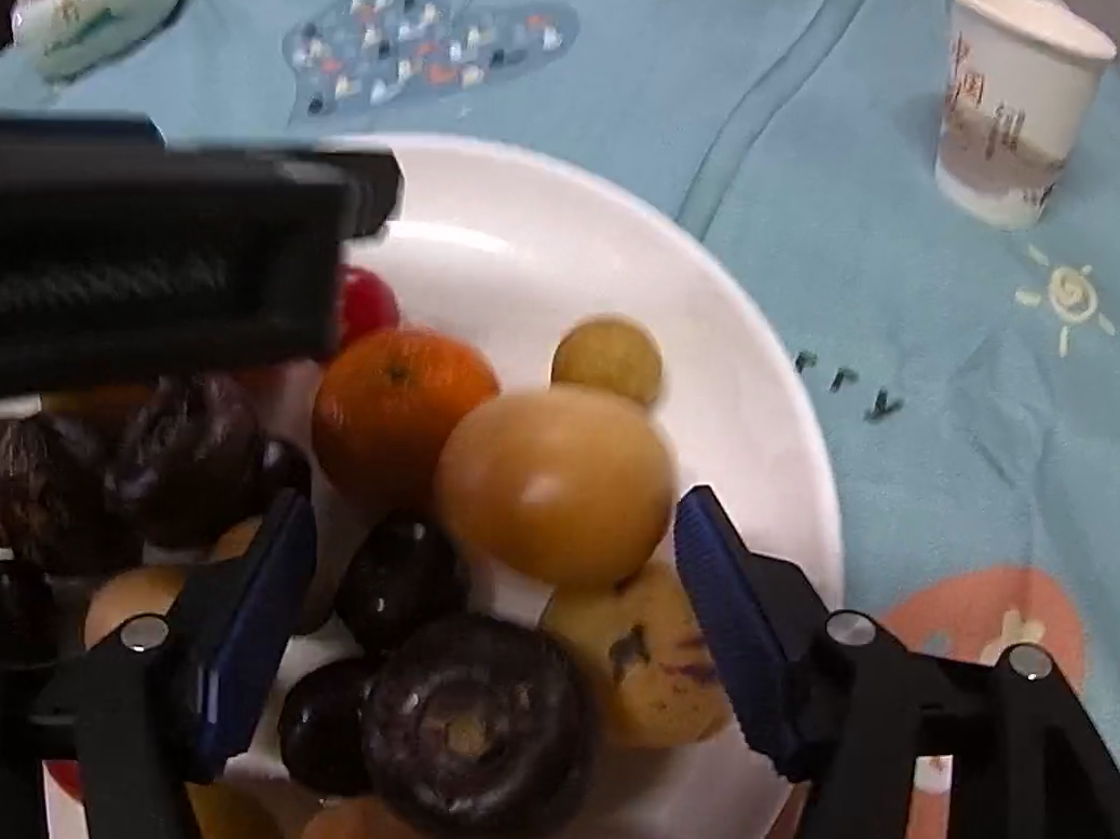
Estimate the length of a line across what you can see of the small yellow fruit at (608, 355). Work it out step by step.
True size ≈ 2.7 cm
Edge pixels: (559, 342), (664, 370)
Size in pixels = √((664 - 559)² + (370 - 342)²) = 109 px
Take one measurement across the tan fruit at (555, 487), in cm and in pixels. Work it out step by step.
True size ≈ 3.8 cm
Edge pixels: (522, 576), (592, 389)
Size in pixels = √((592 - 522)² + (576 - 389)²) = 200 px
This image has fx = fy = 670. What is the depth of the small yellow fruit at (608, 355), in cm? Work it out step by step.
Distance from the camera = focal length · true size / size in pixels = 670 · 2.7 / 109 = 16.6 cm
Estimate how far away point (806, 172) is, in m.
0.231
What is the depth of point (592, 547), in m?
0.114
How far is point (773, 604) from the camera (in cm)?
8.0
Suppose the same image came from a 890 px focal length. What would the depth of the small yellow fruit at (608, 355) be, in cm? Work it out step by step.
Distance from the camera = focal length · true size / size in pixels = 890 · 2.7 / 109 = 22.0 cm
